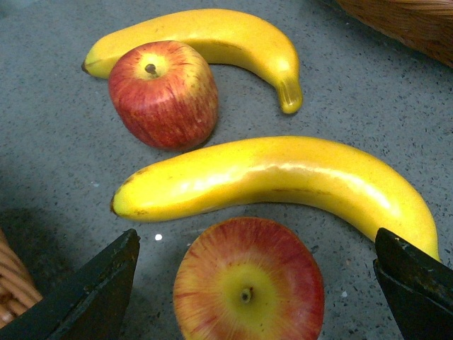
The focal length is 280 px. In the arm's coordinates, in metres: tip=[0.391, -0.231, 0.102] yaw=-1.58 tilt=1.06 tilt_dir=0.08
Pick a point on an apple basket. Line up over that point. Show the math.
Apple basket: at (19, 294)
Going straight down, the gripper lands at: (253, 246)
Gap right in the picture ≈ -0.096 m
Gap up in the picture ≈ -0.018 m
Picture right, in the arm's axes = (cos(yaw), sin(yaw)) = (cos(-1.58), sin(-1.58)) = (-0.009, -1.000)
Picture up, in the arm's axes = (-sin(yaw), cos(yaw)) = (1.000, -0.009)
Move = gap right · picture right + gap up · picture up = -0.096 · (-0.009, -1.000) + (-0.018) · (1.000, -0.009) = (-0.017, 0.096) m
New position = tip + move = (0.391, -0.231) + (-0.017, 0.096) = (0.374, -0.135) m
Length of the move = √((-0.017)² + 0.096²) = 0.097 m
Lined up to begin with (within 0.02 m)? 0.097 ≥ 0.02, so no
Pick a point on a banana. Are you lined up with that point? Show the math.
Banana: at (330, 176)
Going straight down, the gripper lands at: (253, 246)
Gap right in the picture ≈ 0.043 m
Gap up in the picture ≈ 0.044 m
Picture right, in the arm's axes = (cos(yaw), sin(yaw)) = (cos(-1.58), sin(-1.58)) = (-0.009, -1.000)
Picture up, in the arm's axes = (-sin(yaw), cos(yaw)) = (1.000, -0.009)
Move = gap right · picture right + gap up · picture up = 0.043 · (-0.009, -1.000) + 0.044 · (1.000, -0.009) = (0.044, -0.043) m
New position = tip + move = (0.391, -0.231) + (0.044, -0.043) = (0.435, -0.274) m
Length of the move = √(0.044² + (-0.043)²) = 0.062 m
Lined up (within 0.02 m)? 0.062 ≥ 0.02, so no
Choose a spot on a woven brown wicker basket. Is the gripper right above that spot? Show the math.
Woven brown wicker basket: at (420, 24)
Going straight down, the gripper lands at: (253, 246)
Gap right in the picture ≈ 0.127 m
Gap up in the picture ≈ 0.166 m
Picture right, in the arm's axes = (cos(yaw), sin(yaw)) = (cos(-1.58), sin(-1.58)) = (-0.009, -1.000)
Picture up, in the arm's axes = (-sin(yaw), cos(yaw)) = (1.000, -0.009)
Move = gap right · picture right + gap up · picture up = 0.127 · (-0.009, -1.000) + 0.166 · (1.000, -0.009) = (0.165, -0.128) m
New position = tip + move = (0.391, -0.231) + (0.165, -0.128) = (0.556, -0.359) m
Length of the move = √(0.165² + (-0.128)²) = 0.209 m
Lined up (within 0.02 m)? 0.209 ≥ 0.02, so no
